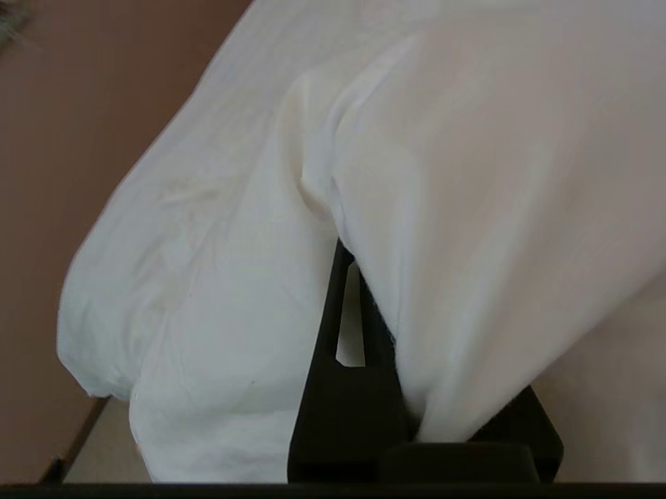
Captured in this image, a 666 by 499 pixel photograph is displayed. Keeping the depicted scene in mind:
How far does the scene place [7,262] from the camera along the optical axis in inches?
58.79

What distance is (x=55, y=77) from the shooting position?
5.040 ft

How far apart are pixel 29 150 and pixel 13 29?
0.368m

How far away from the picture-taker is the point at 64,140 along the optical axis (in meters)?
1.571

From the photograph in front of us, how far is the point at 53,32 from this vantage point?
152.2 centimetres

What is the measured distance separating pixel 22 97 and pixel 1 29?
7.75 inches

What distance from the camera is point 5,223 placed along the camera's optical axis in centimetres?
147.8

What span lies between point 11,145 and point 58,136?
0.448ft

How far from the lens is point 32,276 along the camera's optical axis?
5.065 feet

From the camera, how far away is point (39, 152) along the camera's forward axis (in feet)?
4.999

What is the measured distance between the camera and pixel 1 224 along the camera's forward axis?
147.3 centimetres

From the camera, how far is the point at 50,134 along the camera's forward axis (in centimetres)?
154.0

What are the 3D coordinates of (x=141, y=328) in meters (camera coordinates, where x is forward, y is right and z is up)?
(0.816, -0.338, -0.141)

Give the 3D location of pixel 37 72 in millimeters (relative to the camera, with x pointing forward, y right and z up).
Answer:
(1501, -954, 574)

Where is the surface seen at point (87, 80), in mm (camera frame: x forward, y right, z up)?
(1604, -852, 588)
